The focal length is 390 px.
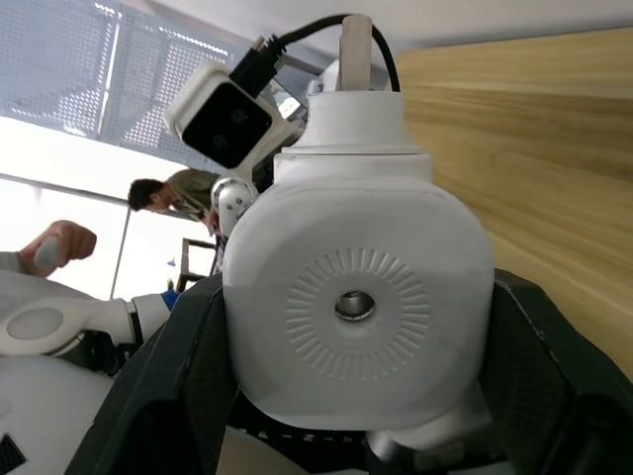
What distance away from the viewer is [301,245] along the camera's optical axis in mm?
75

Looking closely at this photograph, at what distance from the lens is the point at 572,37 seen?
0.322 metres

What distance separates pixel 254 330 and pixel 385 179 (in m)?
0.041

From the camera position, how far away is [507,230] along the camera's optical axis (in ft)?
1.107

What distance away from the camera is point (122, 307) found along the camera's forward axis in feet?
1.215

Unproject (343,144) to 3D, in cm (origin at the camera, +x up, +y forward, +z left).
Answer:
(1.9, 8.0, -0.6)

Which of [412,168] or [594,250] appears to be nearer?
[412,168]

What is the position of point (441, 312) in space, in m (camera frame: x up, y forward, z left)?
(-0.015, 0.079, -0.026)

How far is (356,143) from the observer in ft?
0.263

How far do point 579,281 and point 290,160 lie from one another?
274 mm

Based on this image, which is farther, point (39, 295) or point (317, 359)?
point (39, 295)

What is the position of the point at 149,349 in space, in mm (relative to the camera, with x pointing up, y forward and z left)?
(-19, 66, 28)

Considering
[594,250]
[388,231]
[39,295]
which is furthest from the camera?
[39,295]

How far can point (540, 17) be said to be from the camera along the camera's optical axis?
36.4 cm

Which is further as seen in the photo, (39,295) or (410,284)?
(39,295)

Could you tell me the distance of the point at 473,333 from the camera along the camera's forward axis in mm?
80

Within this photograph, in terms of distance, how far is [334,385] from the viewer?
0.084 m

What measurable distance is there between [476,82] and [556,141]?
0.139 metres

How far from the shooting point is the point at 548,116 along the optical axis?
12.83 inches

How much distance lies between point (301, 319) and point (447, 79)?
1.531 feet

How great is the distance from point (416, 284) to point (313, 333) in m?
0.024

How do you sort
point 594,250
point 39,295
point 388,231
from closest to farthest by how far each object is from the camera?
1. point 388,231
2. point 594,250
3. point 39,295

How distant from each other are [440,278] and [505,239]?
0.973ft
